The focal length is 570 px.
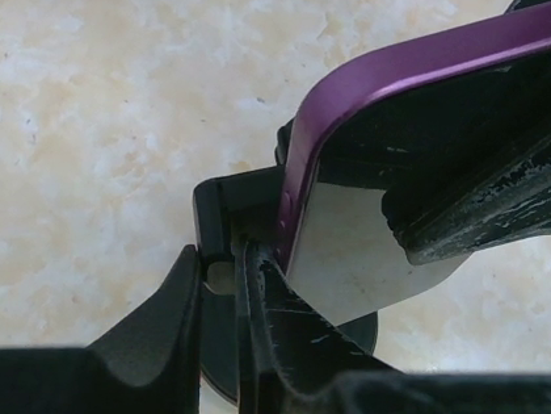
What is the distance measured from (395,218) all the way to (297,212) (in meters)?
0.03

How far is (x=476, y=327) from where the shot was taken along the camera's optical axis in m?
0.38

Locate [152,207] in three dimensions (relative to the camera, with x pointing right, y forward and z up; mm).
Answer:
(-80, 361, 0)

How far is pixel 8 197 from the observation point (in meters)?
0.34

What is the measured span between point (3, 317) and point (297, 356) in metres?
0.30

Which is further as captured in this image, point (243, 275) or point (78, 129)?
point (78, 129)

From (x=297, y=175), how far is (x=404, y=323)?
11.61 inches

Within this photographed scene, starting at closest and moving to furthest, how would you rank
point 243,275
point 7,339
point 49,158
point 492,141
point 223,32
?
point 492,141 → point 243,275 → point 7,339 → point 49,158 → point 223,32

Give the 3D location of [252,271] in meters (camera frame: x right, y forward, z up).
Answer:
(-0.005, 0.124, -0.014)

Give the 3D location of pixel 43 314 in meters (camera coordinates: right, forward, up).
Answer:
(-0.138, 0.328, -0.064)

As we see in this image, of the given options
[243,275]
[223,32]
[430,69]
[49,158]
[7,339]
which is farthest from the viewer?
[223,32]

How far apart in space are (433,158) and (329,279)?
56 millimetres

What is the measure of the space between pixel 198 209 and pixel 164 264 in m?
0.22

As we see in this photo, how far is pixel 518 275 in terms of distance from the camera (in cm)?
39.2

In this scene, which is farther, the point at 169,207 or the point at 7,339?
the point at 169,207

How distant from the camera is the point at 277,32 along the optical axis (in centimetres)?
42.1

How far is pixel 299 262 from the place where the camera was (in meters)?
0.13

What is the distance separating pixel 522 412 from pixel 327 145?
54mm

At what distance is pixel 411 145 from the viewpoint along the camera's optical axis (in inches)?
3.73

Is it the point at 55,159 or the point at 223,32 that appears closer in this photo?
the point at 55,159

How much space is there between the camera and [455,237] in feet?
0.39

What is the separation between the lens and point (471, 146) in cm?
10.4

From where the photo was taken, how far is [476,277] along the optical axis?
15.21 inches
